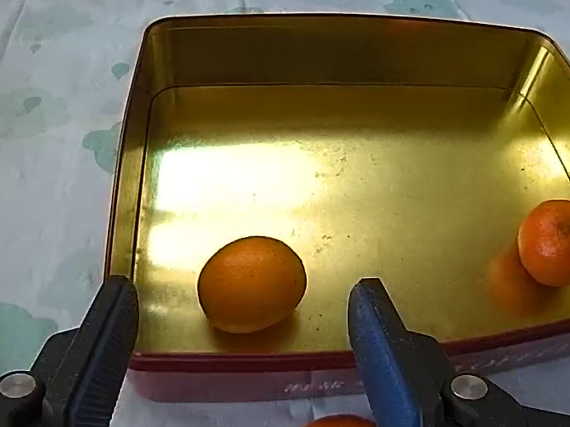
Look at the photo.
Drag the gold tin at (371, 61) horizontally toward the nearest side edge of the frame. Which of its sides is at the back, right or left? left
If the gold tin at (371, 61) were pushed sideways toward the image's nearest edge, would it go left or right? right
